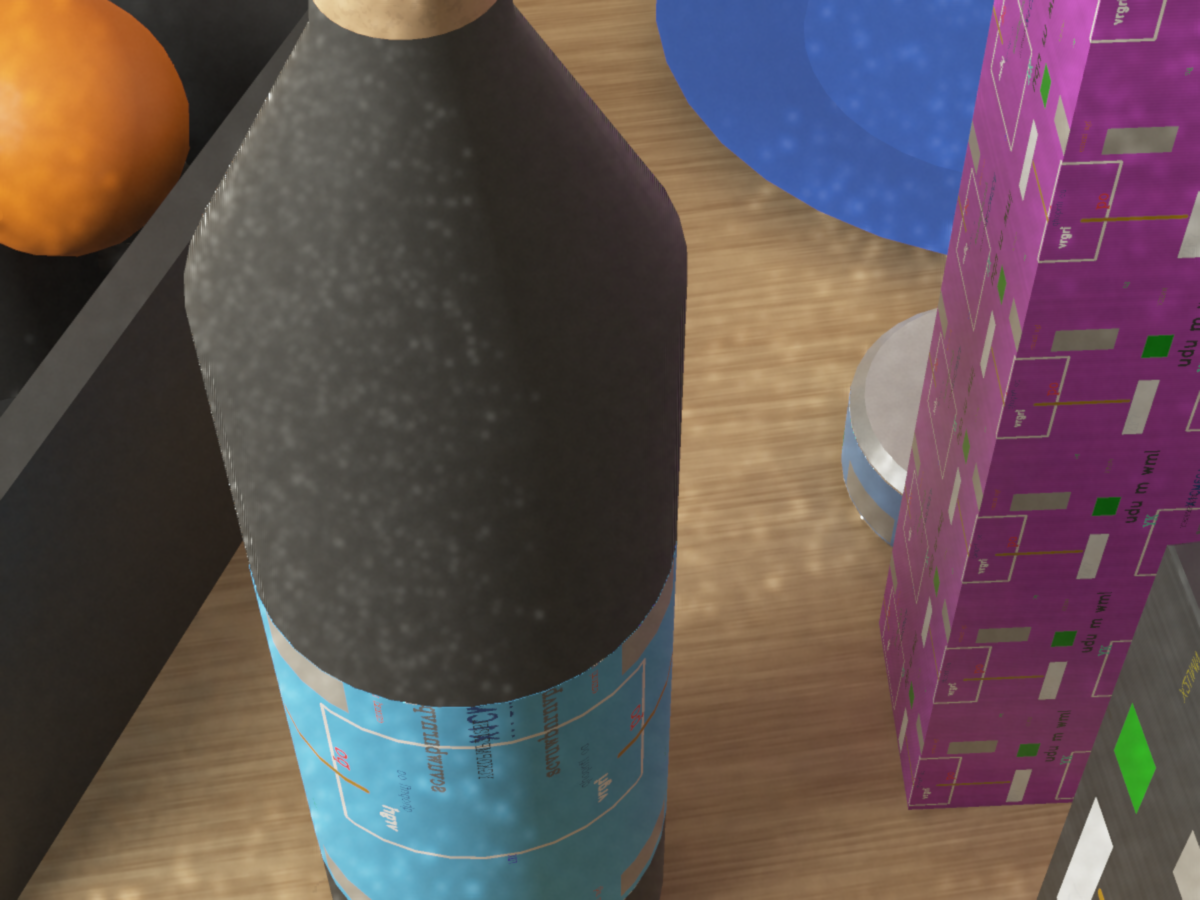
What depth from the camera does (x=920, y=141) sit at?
2.301 ft

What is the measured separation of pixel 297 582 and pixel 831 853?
22.0 cm

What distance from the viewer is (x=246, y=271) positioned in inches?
12.93

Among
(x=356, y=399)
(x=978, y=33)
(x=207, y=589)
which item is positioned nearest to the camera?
(x=356, y=399)

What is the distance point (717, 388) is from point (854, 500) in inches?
2.48

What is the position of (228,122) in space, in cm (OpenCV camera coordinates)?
(-9.9, -8.7, 54.0)

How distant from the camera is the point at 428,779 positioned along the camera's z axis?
0.411m

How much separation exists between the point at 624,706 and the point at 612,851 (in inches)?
2.33

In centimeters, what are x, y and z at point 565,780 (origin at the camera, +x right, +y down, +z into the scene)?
(-0.7, 6.9, 42.1)

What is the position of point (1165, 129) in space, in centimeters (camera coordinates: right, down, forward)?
(9.8, -5.6, 35.2)

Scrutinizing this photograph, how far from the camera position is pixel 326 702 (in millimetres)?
403

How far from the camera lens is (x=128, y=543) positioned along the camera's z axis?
1.744ft

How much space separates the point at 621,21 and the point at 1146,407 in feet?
1.249

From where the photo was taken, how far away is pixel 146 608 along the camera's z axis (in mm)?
554

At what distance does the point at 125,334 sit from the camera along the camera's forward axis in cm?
49.6

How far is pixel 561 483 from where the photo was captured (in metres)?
0.342

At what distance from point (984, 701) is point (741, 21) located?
0.318 meters

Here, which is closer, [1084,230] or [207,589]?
[1084,230]

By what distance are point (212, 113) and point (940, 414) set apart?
10.74 inches

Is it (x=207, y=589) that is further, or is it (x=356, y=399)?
(x=207, y=589)

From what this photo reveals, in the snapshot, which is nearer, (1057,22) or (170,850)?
(1057,22)

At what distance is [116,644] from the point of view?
0.543 m

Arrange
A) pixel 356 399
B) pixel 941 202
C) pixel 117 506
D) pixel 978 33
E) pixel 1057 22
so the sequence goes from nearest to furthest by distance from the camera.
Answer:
pixel 356 399 → pixel 1057 22 → pixel 117 506 → pixel 941 202 → pixel 978 33
